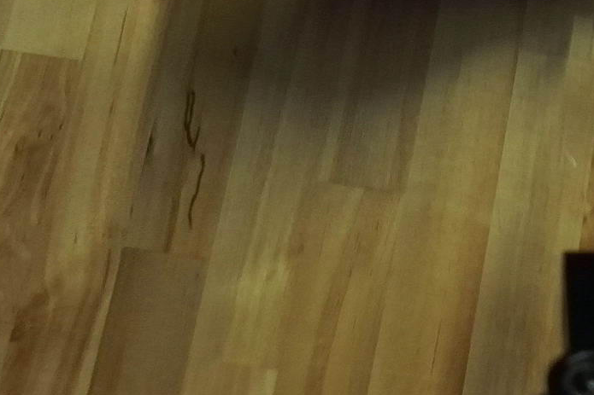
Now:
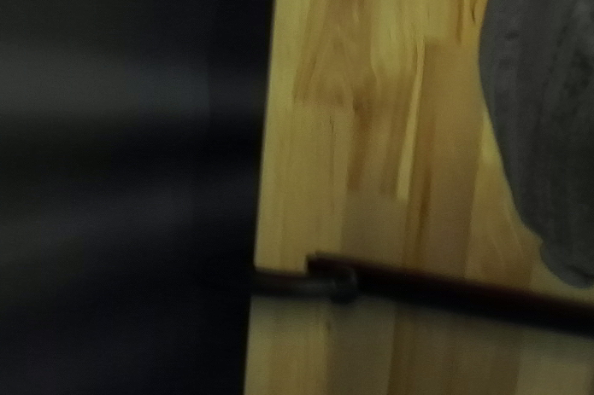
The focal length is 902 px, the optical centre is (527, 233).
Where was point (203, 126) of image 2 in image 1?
out of view
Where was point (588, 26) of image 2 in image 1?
moved
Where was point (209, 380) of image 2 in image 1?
out of view
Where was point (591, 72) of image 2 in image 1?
moved
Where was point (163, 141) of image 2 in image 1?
out of view
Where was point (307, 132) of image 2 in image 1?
out of view
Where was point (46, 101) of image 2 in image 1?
out of view
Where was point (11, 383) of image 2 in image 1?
out of view
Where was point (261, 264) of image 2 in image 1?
out of view
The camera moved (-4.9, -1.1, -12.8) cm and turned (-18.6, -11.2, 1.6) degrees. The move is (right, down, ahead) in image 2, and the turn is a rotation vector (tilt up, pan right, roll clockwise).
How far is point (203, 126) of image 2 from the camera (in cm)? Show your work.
Same point in image 1: out of view, so can't triangulate
Depth ~ 71.6 cm
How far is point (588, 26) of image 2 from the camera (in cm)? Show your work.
Same point in image 1: it moved, so can't triangulate
Depth ~ 11.6 cm
